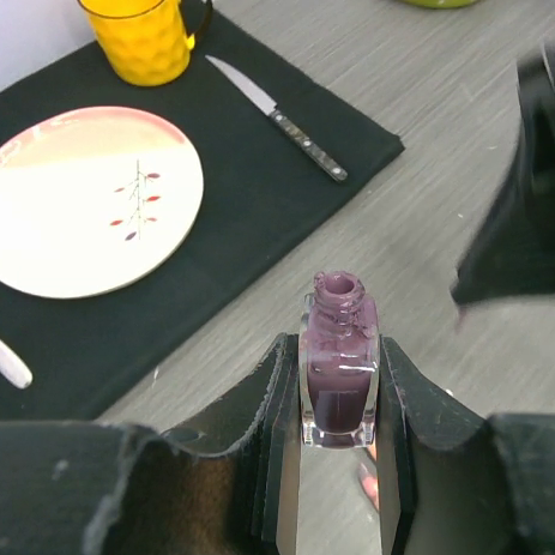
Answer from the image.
Suppose something hits the yellow mug on the side next to the purple polish bottle at column 341, row 326. Does the yellow mug move right or left in the image? Answer in JSON.
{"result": "left"}
If columns are counted from the image's right edge, is the yellow mug's column number minus the purple polish bottle at column 341, row 326's positive or negative? Answer in JSON.
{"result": "positive"}
